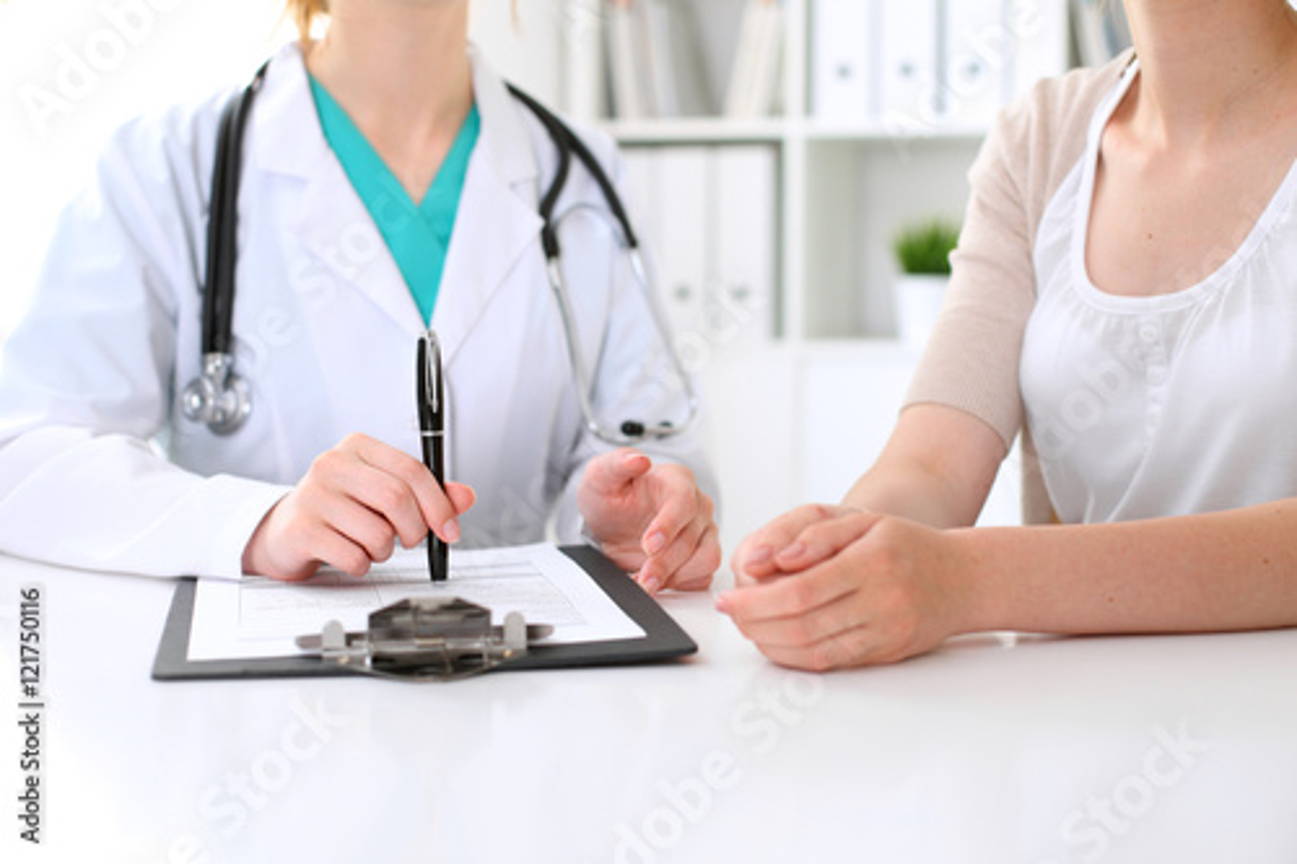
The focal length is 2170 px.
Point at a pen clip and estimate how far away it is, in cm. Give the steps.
Pixel: (429, 380)
Endpoints: (426, 432), (429, 330)
Size in pixels = sqrt((429 - 426)^2 + (432 - 330)^2) = 102 px
True size ≈ 5.0 cm
Distance from the camera = focal length * true size / size in pixels = 2170 * 5.0 / 102 = 106.4 cm
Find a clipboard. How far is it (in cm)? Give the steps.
Pixel: (538, 655)
Endpoints: (154, 660), (673, 624)
Size in pixels = sqrt((673 - 154)^2 + (660 - 624)^2) = 520 px
True size ≈ 23.2 cm
Distance from the camera = focal length * true size / size in pixels = 2170 * 23.2 / 520 = 96.8 cm
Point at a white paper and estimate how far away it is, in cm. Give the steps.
Pixel: (403, 577)
Endpoints: (195, 613), (595, 587)
Size in pixels = sqrt((595 - 195)^2 + (613 - 587)^2) = 401 px
True size ≈ 19.2 cm
Distance from the camera = focal length * true size / size in pixels = 2170 * 19.2 / 401 = 103.9 cm
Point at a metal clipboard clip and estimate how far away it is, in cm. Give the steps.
Pixel: (426, 639)
Endpoints: (299, 647), (551, 631)
Size in pixels = sqrt((551 - 299)^2 + (647 - 631)^2) = 253 px
True size ≈ 10.8 cm
Distance from the camera = focal length * true size / size in pixels = 2170 * 10.8 / 253 = 92.6 cm
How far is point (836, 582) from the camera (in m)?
0.946
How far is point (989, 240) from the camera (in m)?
1.307
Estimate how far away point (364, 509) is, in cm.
106.2
